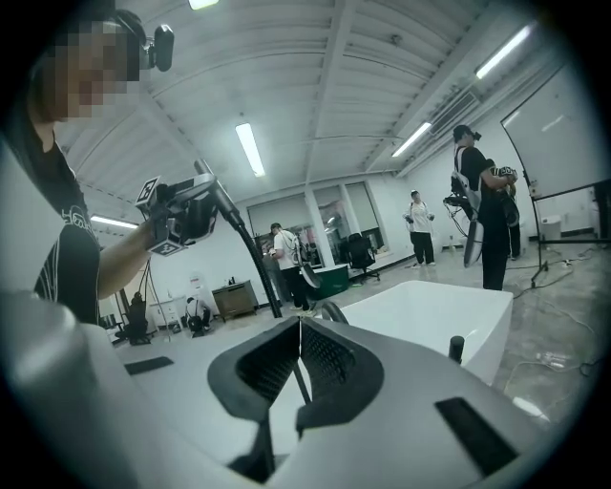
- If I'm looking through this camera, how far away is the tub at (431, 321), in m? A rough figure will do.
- About 0.7 m
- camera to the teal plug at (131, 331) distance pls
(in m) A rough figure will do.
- No teal plug visible
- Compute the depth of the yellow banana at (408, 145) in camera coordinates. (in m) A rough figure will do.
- No yellow banana visible
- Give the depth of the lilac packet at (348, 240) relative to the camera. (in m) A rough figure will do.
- Not in frame
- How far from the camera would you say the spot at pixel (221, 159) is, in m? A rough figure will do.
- About 1.9 m
